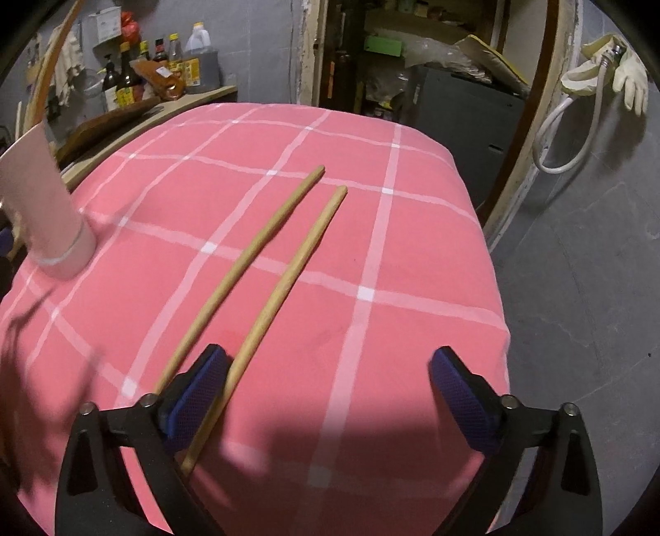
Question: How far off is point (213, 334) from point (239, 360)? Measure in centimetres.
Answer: 2.2 centimetres

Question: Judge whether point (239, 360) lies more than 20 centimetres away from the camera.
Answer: No

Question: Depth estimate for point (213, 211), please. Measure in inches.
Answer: 7.2 inches

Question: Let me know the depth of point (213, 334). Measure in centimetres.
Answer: 12.2 centimetres

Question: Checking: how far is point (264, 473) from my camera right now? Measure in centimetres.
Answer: 8.2 centimetres

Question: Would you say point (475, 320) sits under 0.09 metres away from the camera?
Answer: No

